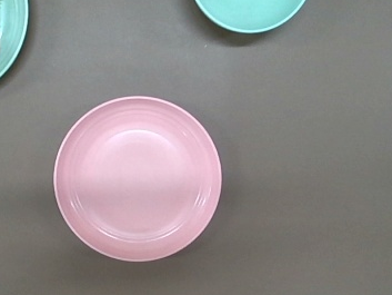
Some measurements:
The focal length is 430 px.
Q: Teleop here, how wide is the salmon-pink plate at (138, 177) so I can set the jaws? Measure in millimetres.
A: 196 mm.
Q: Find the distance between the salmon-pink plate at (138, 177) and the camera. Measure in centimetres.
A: 52.9 cm.
